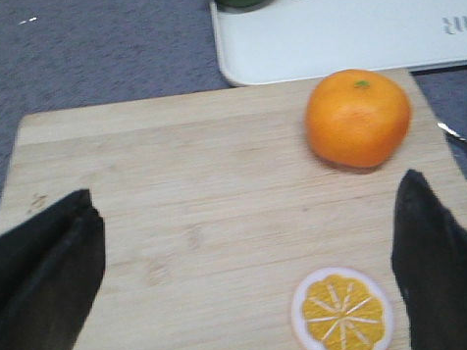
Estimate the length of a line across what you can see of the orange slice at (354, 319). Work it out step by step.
Real size: about 5.7 cm
Opposite edges: (291, 319), (392, 319)
Size in pixels = 392 - 291 = 101 px
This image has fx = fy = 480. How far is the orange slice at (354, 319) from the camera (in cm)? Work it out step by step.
Depth = focal length * real size / size in pixels = 480 * 5.7 / 101 = 27.1 cm
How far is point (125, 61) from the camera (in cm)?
46.8
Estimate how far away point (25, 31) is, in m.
0.504
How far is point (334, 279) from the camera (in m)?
0.290
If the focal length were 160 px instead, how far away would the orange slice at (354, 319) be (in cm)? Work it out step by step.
Depth = focal length * real size / size in pixels = 160 * 5.7 / 101 = 9.0 cm
